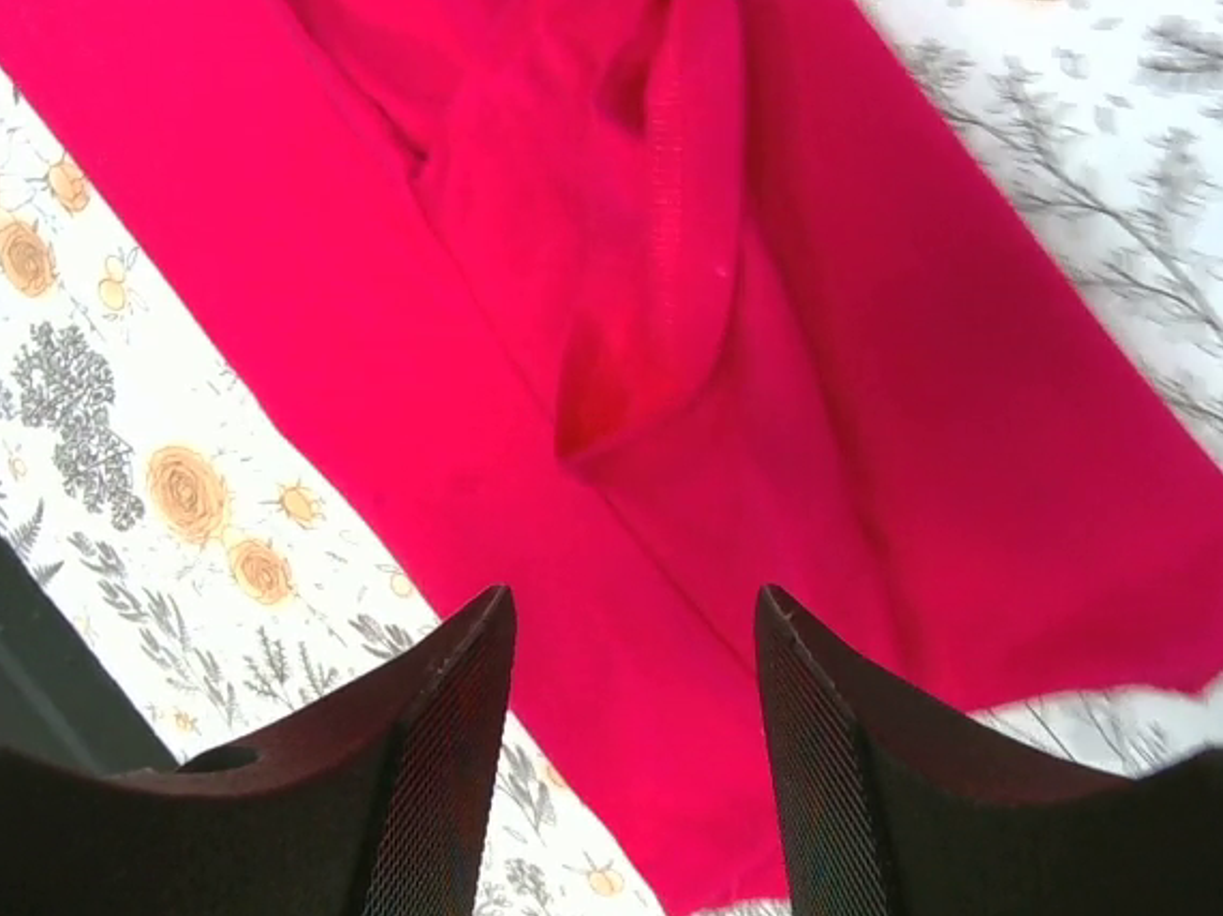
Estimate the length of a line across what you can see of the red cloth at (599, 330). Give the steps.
True size ≈ 20.3 cm
Endpoints: (365, 514), (913, 86)
Size in the image = √((913 - 365)² + (514 - 86)²) = 695 px
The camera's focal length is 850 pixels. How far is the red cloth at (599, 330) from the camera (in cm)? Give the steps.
Depth = focal length × true size / size in the image = 850 × 20.3 / 695 = 24.8 cm
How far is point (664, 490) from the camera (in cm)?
23.9
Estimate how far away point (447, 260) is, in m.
0.25
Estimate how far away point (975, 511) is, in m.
0.23
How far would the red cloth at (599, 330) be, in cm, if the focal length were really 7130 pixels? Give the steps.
Depth = focal length × true size / size in the image = 7130 × 20.3 / 695 = 208.3 cm
